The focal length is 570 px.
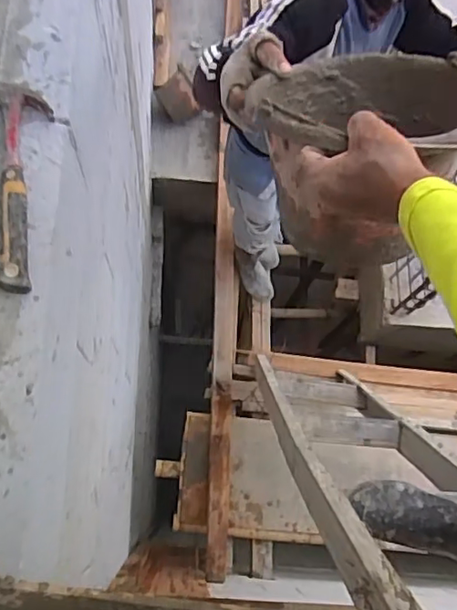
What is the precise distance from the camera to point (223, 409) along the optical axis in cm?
213.8

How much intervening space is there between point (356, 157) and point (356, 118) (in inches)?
1.67

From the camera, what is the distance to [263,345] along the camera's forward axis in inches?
92.83

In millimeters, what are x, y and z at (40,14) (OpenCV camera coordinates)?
(-262, -398, 789)

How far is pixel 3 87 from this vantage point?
2.362ft

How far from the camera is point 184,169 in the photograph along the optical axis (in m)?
2.638

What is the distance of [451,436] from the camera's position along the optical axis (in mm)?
2307

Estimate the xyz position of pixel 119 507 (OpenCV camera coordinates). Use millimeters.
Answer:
(-336, 622, 1685)

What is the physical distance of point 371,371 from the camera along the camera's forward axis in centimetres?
236.1

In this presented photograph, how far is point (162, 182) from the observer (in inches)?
106.70

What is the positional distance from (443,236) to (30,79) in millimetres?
619

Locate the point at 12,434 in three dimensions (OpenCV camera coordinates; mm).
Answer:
(-242, 145, 610)

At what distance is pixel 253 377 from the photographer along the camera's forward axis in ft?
7.472

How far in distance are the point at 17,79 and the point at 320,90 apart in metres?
0.400

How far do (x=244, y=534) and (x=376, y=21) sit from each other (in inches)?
67.69

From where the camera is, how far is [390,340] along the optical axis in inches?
107.43
